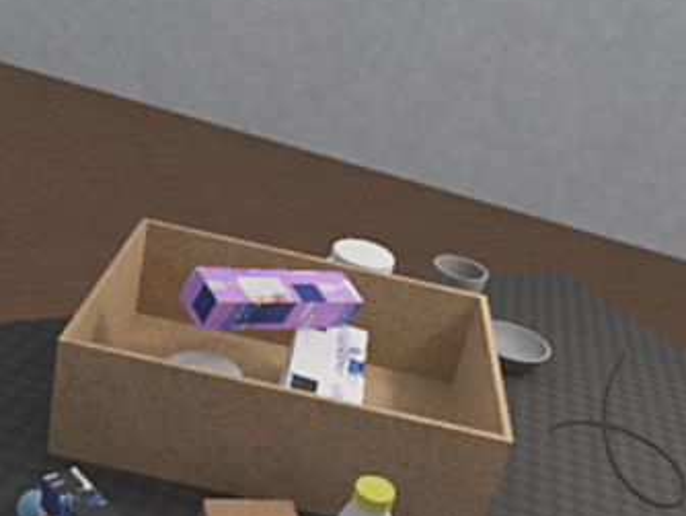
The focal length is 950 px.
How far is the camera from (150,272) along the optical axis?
1.094 metres

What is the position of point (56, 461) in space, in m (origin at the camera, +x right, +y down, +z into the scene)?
(-0.259, 0.183, 0.837)

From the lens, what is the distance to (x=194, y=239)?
1075mm

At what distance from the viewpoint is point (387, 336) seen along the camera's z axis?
1109 mm

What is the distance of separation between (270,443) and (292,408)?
0.042 m

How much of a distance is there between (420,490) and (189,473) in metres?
0.208

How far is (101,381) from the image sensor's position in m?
0.813

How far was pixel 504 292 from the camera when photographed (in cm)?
142.7

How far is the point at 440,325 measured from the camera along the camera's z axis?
43.30 inches

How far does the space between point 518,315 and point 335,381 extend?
19.97 inches

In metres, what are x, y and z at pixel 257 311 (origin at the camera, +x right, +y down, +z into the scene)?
(-0.083, 0.052, 0.925)

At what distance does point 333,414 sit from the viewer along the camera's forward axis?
81.2cm

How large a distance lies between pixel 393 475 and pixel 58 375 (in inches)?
12.10

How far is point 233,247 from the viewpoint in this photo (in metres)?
1.077

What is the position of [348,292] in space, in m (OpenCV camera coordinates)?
(0.005, 0.038, 1.017)

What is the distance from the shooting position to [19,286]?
2.785 m
